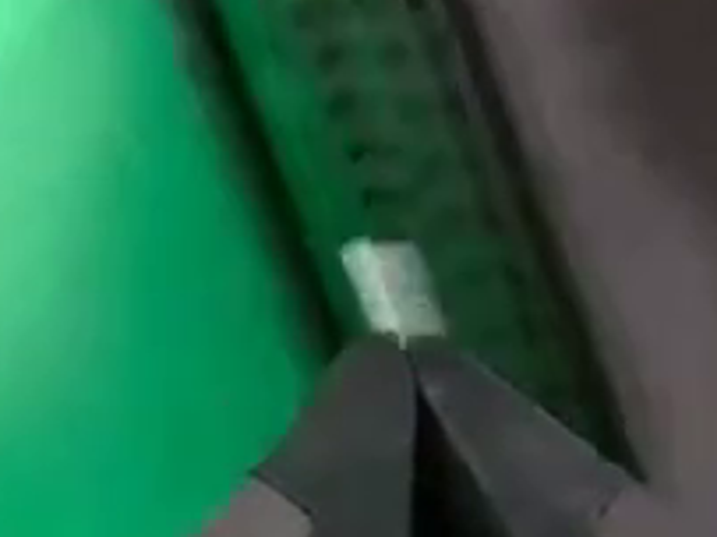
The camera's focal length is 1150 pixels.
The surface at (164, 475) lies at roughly 0.191 metres from the camera.
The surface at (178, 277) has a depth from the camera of 0.197 metres.
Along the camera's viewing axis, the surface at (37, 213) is 0.188 metres out.
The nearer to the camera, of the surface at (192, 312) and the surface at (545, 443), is the surface at (545, 443).
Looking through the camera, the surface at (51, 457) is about 0.184 metres away.
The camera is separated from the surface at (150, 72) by 0.200 metres.
